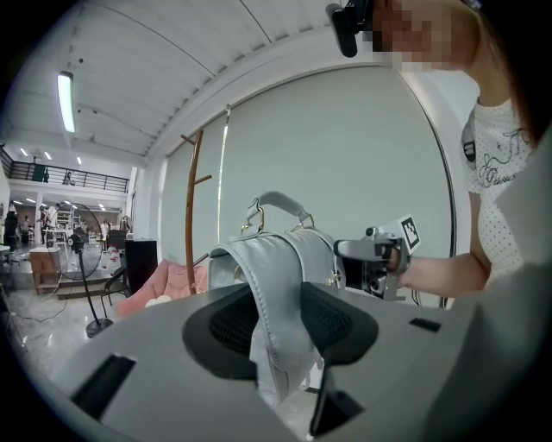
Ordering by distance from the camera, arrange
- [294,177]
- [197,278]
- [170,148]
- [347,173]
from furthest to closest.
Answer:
[170,148] → [197,278] → [294,177] → [347,173]

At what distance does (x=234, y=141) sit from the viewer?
1119 mm

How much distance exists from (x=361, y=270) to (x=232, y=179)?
112.8 centimetres

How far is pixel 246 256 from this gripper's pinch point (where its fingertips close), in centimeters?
4.4

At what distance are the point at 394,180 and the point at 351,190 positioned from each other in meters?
0.269

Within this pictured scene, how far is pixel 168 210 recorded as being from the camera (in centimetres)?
171.3

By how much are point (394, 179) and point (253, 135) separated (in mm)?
1120

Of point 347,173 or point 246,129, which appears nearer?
point 347,173

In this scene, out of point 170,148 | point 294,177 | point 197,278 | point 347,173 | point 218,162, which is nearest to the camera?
point 347,173

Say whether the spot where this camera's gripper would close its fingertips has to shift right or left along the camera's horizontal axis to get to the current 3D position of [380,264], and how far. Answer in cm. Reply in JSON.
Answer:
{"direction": "right", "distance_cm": 18.2}

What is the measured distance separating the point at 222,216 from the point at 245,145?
0.668 metres

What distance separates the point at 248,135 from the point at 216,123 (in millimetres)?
714

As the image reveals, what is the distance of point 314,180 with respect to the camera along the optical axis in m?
0.785

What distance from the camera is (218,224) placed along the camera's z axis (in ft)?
3.683

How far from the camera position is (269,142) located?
945 mm

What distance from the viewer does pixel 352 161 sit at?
69.0 cm

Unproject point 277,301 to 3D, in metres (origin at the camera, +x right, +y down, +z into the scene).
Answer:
(0.000, 0.065, 0.092)

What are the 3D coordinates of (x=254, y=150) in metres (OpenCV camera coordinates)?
(-0.190, -0.575, 1.000)

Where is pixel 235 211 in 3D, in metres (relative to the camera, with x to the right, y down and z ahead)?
(-0.353, -0.063, 1.043)

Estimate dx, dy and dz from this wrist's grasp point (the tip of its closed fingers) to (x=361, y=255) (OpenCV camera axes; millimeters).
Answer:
(117, 1, 60)

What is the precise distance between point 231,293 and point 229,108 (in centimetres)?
182.2

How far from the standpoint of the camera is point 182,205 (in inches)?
58.54

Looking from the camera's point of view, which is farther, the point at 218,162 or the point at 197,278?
the point at 218,162

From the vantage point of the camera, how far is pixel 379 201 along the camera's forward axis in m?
0.618

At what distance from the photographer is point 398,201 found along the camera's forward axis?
572mm

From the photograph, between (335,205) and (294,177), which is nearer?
(335,205)

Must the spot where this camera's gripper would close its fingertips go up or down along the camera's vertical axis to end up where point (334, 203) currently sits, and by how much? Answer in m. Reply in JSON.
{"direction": "up", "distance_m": 0.150}
